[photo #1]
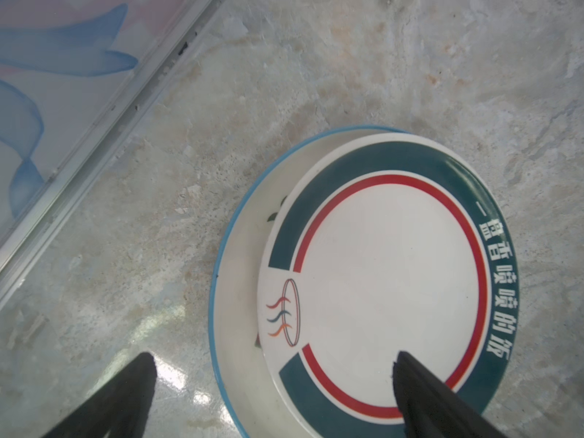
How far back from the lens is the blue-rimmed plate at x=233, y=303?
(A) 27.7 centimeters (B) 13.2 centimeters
B
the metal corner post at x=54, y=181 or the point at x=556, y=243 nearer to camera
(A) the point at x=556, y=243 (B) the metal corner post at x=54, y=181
B
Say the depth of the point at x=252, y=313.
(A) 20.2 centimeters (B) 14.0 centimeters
B
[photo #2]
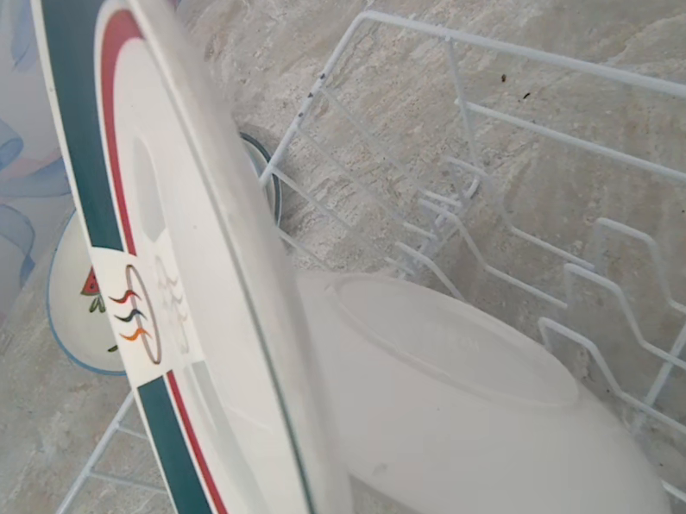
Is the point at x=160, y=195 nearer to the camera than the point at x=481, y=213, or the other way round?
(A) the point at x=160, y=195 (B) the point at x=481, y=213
A
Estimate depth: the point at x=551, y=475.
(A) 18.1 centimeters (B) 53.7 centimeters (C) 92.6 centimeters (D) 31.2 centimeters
A
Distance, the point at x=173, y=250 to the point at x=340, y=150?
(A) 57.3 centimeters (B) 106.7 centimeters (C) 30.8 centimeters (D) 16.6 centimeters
C
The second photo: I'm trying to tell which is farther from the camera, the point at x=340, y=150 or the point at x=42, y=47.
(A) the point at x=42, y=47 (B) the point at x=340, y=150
B
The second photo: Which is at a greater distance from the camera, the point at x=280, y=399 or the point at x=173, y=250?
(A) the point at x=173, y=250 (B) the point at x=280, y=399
A
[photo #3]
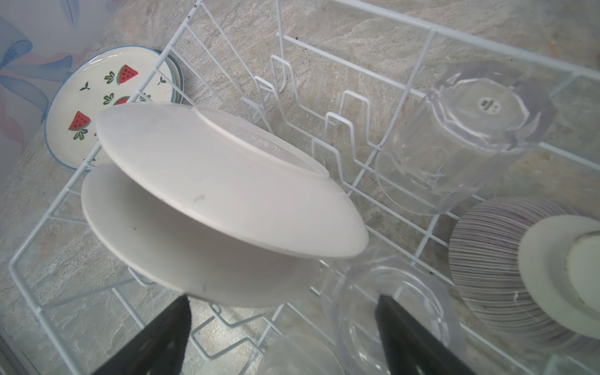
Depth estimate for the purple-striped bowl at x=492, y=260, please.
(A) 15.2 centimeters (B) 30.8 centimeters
A
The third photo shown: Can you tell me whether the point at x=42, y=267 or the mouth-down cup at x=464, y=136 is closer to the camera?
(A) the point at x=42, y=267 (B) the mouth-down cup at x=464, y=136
B
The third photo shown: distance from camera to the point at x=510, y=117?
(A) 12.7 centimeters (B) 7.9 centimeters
A
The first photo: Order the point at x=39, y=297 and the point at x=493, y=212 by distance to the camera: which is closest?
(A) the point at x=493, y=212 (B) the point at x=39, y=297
B
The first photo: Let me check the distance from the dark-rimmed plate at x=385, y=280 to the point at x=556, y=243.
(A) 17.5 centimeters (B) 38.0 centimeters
A
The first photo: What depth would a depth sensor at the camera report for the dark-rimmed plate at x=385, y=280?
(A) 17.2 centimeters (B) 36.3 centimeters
A
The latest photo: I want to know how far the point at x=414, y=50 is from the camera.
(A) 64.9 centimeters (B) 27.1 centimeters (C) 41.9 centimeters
B
